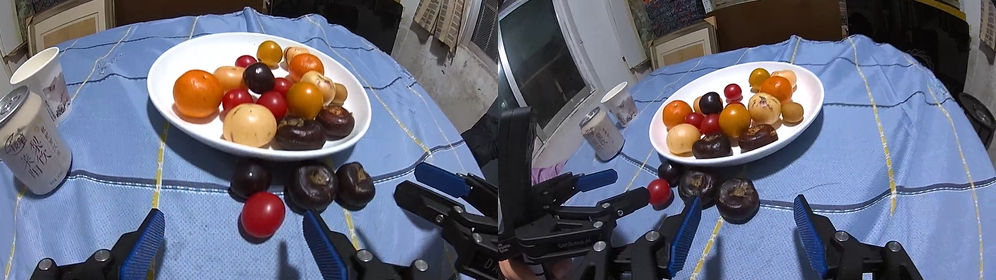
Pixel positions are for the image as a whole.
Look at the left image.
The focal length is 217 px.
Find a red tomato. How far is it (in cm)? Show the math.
Location: (263, 214)
Edge pixels: (253, 237), (271, 193)
Size in pixels = sqrt((271 - 253)^2 + (237 - 193)^2) = 48 px
True size ≈ 3.1 cm
Depth = focal length * true size / size in pixels = 217 * 3.1 / 48 = 14.0 cm
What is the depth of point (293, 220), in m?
0.157
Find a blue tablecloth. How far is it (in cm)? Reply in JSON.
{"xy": [95, 206], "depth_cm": 15.0}
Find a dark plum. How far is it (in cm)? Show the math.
Location: (251, 179)
Edge pixels: (241, 199), (259, 163)
Size in pixels = sqrt((259 - 241)^2 + (199 - 163)^2) = 40 px
True size ≈ 3.0 cm
Depth = focal length * true size / size in pixels = 217 * 3.0 / 40 = 16.3 cm
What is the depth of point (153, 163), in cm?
17.9
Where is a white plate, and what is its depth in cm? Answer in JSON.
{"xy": [180, 65], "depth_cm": 25.4}
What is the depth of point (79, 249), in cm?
12.6
